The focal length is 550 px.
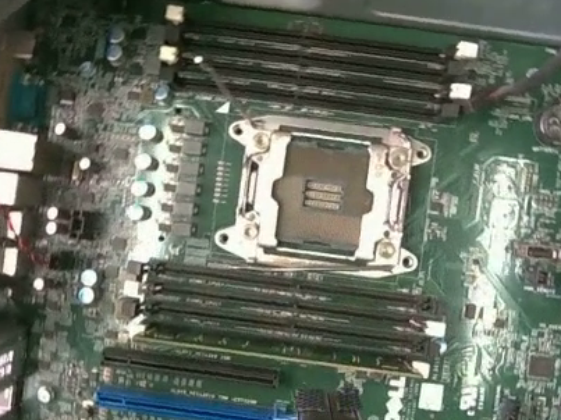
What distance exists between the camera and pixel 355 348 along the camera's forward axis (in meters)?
0.276

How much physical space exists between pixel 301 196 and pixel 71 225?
0.115 m

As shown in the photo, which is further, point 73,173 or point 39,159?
point 73,173

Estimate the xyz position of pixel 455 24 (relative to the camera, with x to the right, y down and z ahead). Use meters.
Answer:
(0.088, -0.093, 0.274)

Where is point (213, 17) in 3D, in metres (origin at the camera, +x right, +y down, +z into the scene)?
(-0.034, -0.099, 0.286)

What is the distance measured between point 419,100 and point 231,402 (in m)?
0.182

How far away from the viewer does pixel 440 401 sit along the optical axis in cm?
27.5

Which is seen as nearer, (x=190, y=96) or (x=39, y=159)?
(x=39, y=159)

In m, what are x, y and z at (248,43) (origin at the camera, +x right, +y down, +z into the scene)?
(-0.016, -0.085, 0.282)

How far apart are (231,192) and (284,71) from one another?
6.7 cm

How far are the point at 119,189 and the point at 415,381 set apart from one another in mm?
182

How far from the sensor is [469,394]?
27.5 cm

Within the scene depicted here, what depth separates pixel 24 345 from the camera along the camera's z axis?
0.927ft

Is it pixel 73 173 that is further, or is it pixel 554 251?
pixel 73 173

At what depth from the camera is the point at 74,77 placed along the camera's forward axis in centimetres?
28.9

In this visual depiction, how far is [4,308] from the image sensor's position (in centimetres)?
28.2

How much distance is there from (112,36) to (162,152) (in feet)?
0.207

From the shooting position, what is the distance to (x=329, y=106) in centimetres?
28.1

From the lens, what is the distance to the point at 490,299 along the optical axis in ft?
0.905

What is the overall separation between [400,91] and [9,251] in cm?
21.1

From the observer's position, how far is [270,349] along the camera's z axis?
10.99 inches
